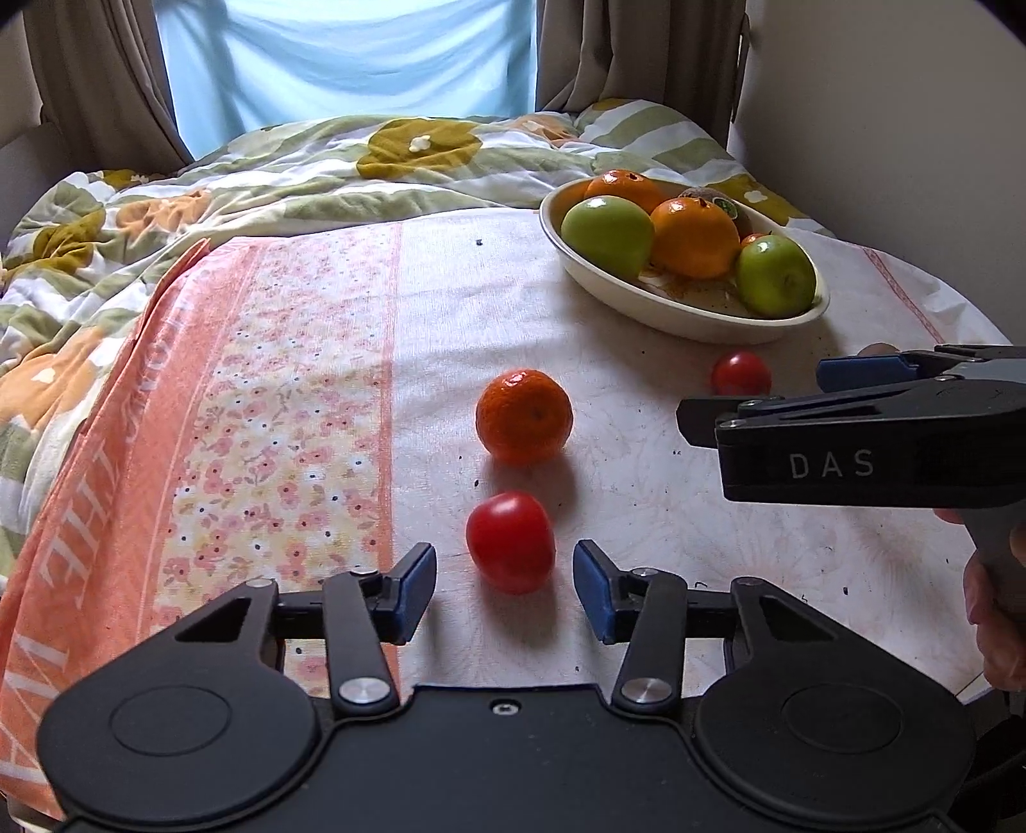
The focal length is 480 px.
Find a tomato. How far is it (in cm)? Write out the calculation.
Position in the image: (510, 542)
Opposite edges: (495, 495), (528, 593)
Size in pixels = √((528 − 495)² + (593 − 495)²) = 103 px
Real size ≈ 3.6 cm
Distance from the camera = focal length × real size ÷ size in pixels = 480 × 3.6 ÷ 103 = 16.8 cm
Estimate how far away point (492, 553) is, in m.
0.154
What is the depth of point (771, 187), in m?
1.046
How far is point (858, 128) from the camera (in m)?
0.668
